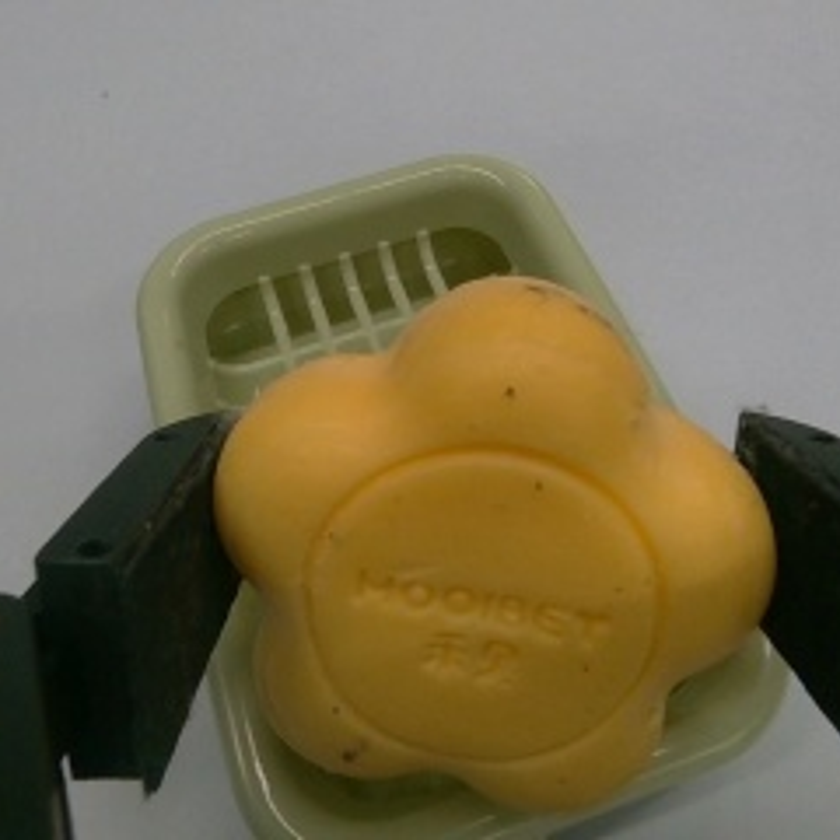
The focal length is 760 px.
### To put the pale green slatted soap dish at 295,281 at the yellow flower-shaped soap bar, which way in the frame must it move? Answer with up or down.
down

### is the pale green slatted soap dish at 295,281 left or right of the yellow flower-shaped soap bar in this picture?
left

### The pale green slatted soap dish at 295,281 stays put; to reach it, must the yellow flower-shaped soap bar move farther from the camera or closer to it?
farther

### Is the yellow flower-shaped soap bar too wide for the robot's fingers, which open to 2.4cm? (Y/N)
Y

